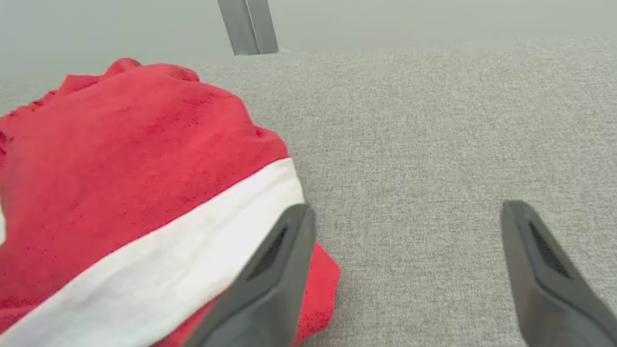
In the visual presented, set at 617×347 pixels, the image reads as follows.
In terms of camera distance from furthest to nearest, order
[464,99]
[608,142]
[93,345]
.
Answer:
[464,99] → [608,142] → [93,345]

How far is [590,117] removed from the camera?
0.260 meters

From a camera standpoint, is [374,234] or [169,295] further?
[374,234]

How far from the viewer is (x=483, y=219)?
8.31 inches

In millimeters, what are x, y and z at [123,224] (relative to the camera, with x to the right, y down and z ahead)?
(-61, 17, 170)

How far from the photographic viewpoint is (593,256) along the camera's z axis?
7.28 inches

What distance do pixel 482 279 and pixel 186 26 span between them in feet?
2.211

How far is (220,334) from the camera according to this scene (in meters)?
0.075

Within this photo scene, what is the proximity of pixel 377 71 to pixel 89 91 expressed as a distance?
20.4 cm

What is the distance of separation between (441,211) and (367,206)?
36mm

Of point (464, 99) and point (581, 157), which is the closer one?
point (581, 157)

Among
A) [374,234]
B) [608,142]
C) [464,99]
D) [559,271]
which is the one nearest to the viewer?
[559,271]

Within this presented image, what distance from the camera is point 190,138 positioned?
207 mm

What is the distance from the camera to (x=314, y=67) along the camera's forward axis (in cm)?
38.9

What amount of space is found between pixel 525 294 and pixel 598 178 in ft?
0.578

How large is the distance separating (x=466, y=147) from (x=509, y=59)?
0.133 metres

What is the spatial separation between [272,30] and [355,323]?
621 millimetres

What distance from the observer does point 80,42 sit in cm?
80.2

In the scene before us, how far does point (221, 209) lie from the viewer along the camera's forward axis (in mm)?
186

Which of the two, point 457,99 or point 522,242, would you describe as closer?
point 522,242

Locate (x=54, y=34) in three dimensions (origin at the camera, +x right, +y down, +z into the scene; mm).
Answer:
(-389, -216, 802)

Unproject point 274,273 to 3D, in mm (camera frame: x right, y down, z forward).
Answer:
(-6, 18, 88)

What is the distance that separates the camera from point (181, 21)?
749 millimetres
